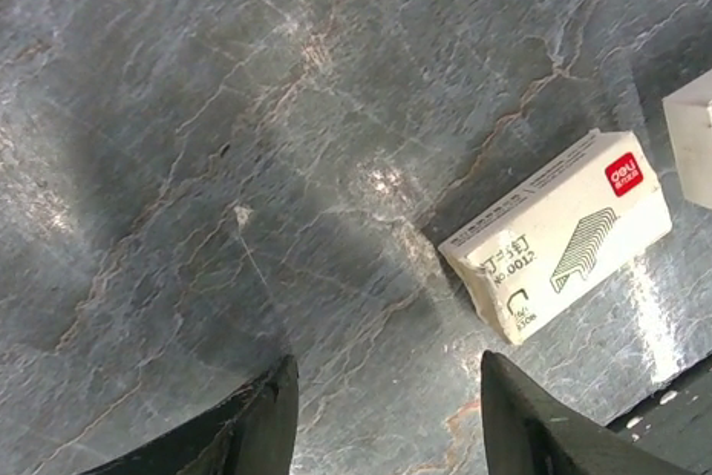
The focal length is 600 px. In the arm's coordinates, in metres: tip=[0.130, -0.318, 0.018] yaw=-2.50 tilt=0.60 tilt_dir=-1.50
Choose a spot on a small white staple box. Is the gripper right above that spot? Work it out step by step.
Small white staple box: pixel (591, 209)
Spot straight below the gripper: (372, 354)
Offset right in the picture ~ 0.052 m
Offset up in the picture ~ 0.039 m
Picture right, in the arm's axes = (cos(yaw), sin(yaw)) = (cos(-2.50), sin(-2.50)) = (-0.801, -0.598)
Picture up, in the arm's axes = (-sin(yaw), cos(yaw)) = (0.598, -0.801)
Move = offset right * picture right + offset up * picture up = 0.052 * (-0.801, -0.598) + 0.039 * (0.598, -0.801) = (-0.018, -0.062) m
Goal = tip + move = (0.130, -0.318) + (-0.018, -0.062) = (0.112, -0.380) m
Length of the move = sqrt((-0.018)**2 + (-0.062)**2) = 0.065 m
Lined up (within 0.02 m)? 0.065 >= 0.02, so no
